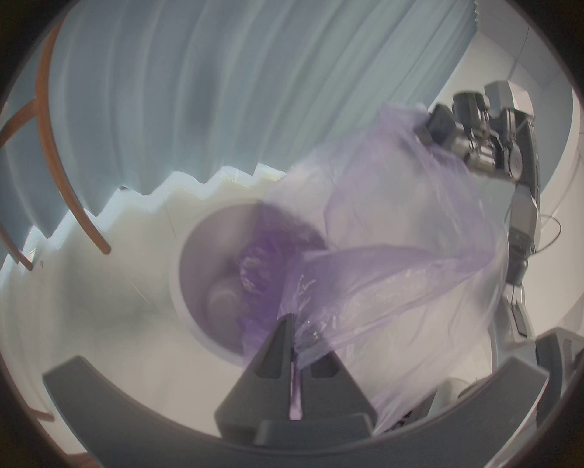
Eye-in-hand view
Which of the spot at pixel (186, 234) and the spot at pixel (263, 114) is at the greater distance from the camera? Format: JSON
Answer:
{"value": "spot at pixel (263, 114)"}
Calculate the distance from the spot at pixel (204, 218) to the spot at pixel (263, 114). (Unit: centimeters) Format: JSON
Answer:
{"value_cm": 46.5}
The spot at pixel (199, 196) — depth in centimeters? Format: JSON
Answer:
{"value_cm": 50.5}
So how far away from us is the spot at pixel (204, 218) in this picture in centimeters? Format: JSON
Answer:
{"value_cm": 18.1}
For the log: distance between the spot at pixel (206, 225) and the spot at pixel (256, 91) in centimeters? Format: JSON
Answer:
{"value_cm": 48.5}
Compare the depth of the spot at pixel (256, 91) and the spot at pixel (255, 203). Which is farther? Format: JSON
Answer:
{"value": "spot at pixel (256, 91)"}
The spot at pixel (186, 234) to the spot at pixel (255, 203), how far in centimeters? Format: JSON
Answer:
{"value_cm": 10.9}
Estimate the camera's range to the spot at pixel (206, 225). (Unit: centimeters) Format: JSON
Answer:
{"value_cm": 19.1}
